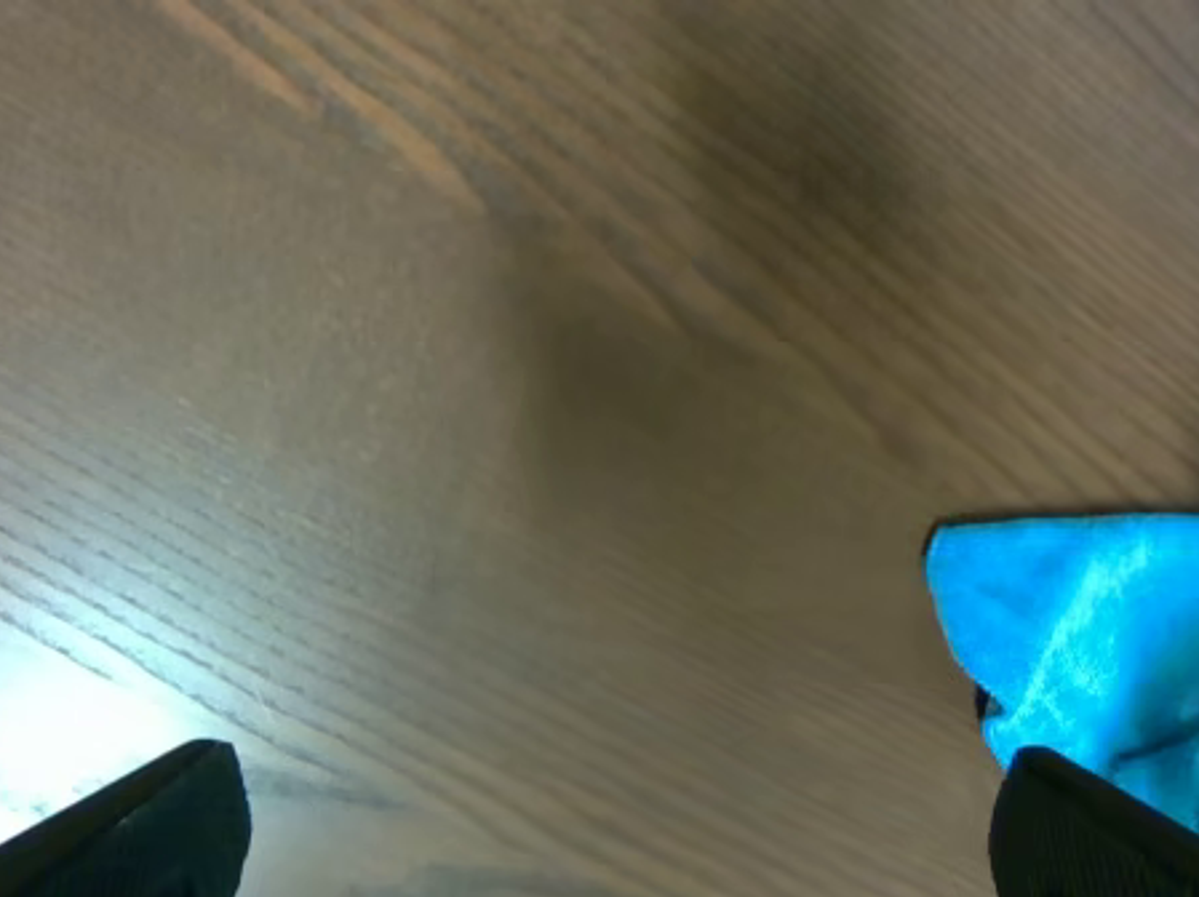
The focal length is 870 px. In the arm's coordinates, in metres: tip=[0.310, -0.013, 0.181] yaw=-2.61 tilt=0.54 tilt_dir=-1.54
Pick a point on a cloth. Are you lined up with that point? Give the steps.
Cloth: at (1144, 626)
Where the gripper would land: (446, 591)
Offset right in the picture ≈ 0.273 m
Offset up in the picture ≈ -0.019 m
Picture right, in the arm's axes = (cos(yaw), sin(yaw)) = (cos(-2.61), sin(-2.61)) = (-0.862, -0.507)
Picture up, in the arm's axes = (-sin(yaw), cos(yaw)) = (0.507, -0.862)
Move = offset right · picture right + offset up · picture up = 0.273 · (-0.862, -0.507) + (-0.019) · (0.507, -0.862) = (-0.245, -0.122) m
Target = tip + move = (0.310, -0.013) + (-0.245, -0.122) = (0.065, -0.135) m
Distance to move = √((-0.245)² + (-0.122)²) = 0.274 m
Lined up (within 0.02 m)? 0.274 ≥ 0.02, so no
